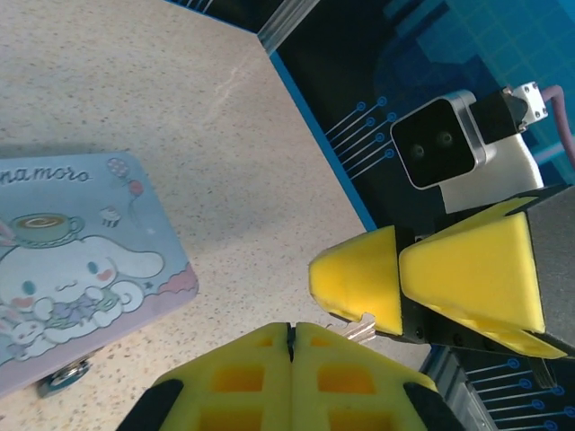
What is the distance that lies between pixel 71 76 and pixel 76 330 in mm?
291

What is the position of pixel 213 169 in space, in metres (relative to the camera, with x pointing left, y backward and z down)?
(0.094, -0.447, -0.058)

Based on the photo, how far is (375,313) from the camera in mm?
170

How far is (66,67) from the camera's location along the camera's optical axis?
365 millimetres

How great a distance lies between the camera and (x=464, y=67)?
0.574 m

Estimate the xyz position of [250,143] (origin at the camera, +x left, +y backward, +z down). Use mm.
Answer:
(56, -530, -109)

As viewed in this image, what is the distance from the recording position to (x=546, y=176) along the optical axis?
1.737ft

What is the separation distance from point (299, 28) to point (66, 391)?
75.1 centimetres

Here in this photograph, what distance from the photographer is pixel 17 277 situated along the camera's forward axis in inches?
7.38

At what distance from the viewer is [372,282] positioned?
17.3 centimetres

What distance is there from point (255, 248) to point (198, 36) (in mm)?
381

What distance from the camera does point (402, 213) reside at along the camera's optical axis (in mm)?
677

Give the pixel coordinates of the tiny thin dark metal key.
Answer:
[358, 329]

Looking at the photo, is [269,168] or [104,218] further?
[269,168]

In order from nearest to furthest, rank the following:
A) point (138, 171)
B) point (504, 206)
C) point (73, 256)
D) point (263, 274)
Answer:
point (504, 206)
point (73, 256)
point (138, 171)
point (263, 274)

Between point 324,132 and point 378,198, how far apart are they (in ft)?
0.604

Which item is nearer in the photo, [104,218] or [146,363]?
[104,218]

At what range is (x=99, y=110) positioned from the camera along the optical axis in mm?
369
